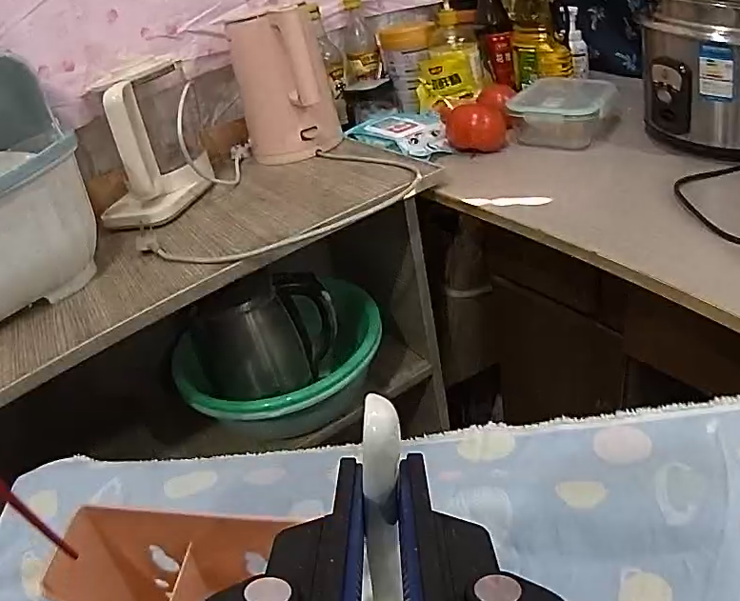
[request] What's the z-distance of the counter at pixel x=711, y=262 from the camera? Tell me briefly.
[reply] It's roughly 0.537m from the lens.
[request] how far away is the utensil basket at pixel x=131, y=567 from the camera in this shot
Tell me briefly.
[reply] I'd estimate 0.289m.
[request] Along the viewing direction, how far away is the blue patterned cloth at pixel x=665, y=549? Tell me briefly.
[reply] The depth is 0.311m.
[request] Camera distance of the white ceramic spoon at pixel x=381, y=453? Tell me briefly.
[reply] Approximately 0.111m.
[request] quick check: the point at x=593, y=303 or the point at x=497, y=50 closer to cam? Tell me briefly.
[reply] The nearer one is the point at x=593, y=303.
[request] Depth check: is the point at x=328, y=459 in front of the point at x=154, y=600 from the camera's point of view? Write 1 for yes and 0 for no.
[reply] 0
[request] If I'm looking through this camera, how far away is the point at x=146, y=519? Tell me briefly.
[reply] The depth is 0.270m.
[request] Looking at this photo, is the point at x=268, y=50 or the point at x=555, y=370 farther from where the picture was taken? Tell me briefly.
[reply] The point at x=555, y=370 is further.
